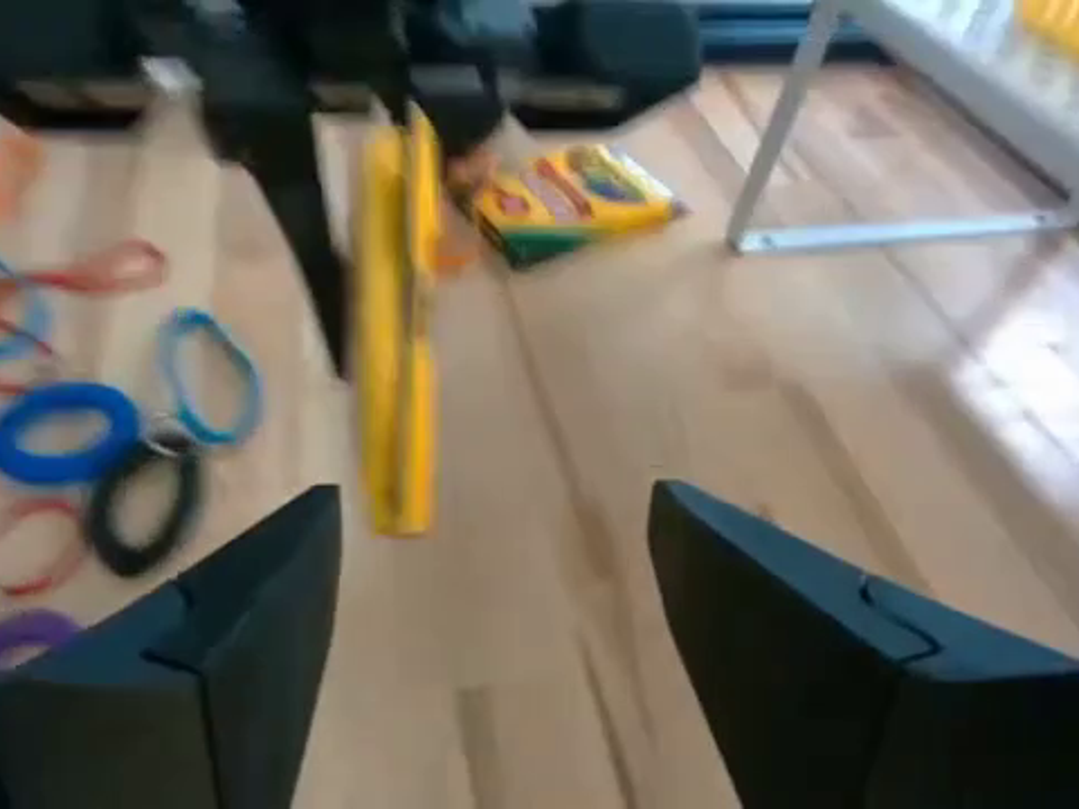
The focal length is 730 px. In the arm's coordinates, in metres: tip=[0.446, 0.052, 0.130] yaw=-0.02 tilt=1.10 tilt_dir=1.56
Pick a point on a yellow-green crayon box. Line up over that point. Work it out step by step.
Yellow-green crayon box: pixel (585, 198)
Where the gripper would land: (483, 790)
Gap right in the image ≈ 0.062 m
Gap up in the image ≈ 0.282 m
Image right, in the arm's axes = (cos(yaw), sin(yaw)) = (cos(-0.02), sin(-0.02)) = (1.000, -0.020)
Image up, in the arm's axes = (-sin(yaw), cos(yaw)) = (0.020, 1.000)
Move = gap right · image right + gap up · image up = 0.062 · (1.000, -0.020) + 0.282 · (0.020, 1.000) = (0.068, 0.281) m
New position = tip + move = (0.446, 0.052) + (0.068, 0.281) = (0.514, 0.333) m
Length of the move = √(0.068² + 0.281²) = 0.289 m
Lined up to begin with (within 0.02 m)? 0.289 ≥ 0.02, so no
